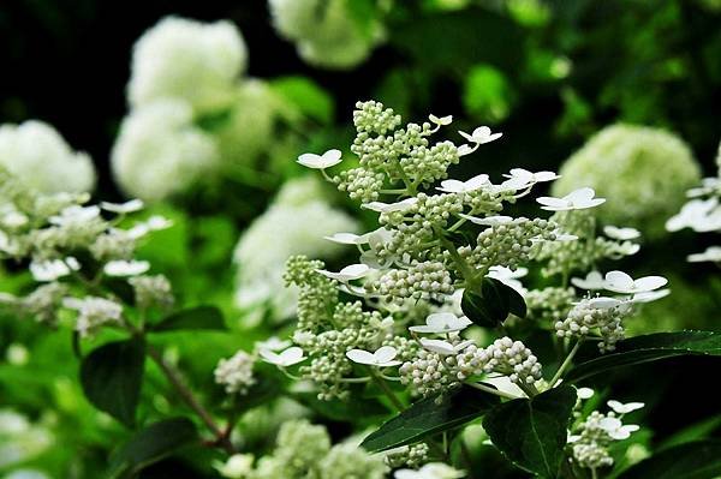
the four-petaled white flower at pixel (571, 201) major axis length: 34 millimeters
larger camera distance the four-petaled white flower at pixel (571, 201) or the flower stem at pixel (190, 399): the flower stem
